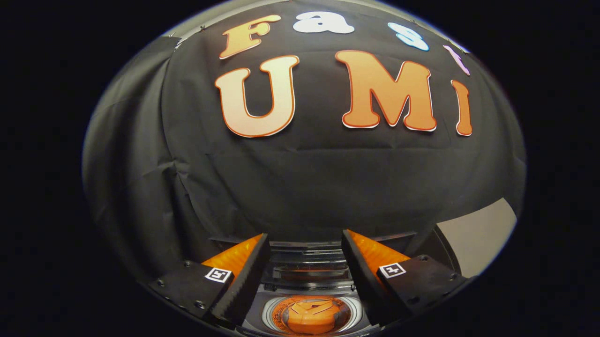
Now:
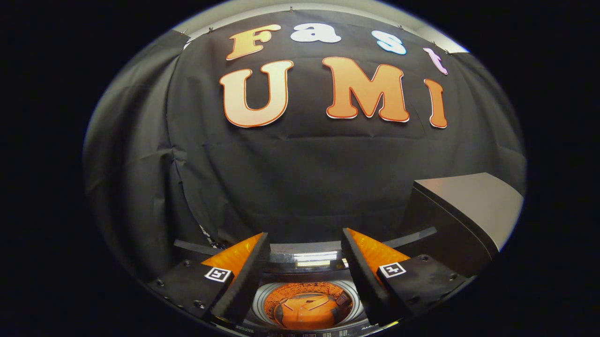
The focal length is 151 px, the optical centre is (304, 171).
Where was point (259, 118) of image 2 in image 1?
[264, 127]
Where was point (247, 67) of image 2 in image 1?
[244, 66]
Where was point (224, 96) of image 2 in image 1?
[221, 101]
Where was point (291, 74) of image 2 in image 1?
[297, 73]
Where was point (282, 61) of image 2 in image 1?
[285, 57]
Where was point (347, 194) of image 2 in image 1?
[361, 208]
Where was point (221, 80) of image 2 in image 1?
[216, 83]
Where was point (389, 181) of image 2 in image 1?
[407, 195]
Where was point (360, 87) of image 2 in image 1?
[382, 88]
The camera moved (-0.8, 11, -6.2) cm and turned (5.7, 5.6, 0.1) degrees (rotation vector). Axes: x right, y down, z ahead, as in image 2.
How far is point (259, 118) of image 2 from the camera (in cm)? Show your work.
Match in image 1: (264, 127)
Lens distortion: too large to triangulate
Estimated depth ≈ 52.0 cm
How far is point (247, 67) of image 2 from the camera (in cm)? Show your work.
Match in image 1: (244, 66)
Lens distortion: too large to triangulate
Estimated depth ≈ 44.8 cm
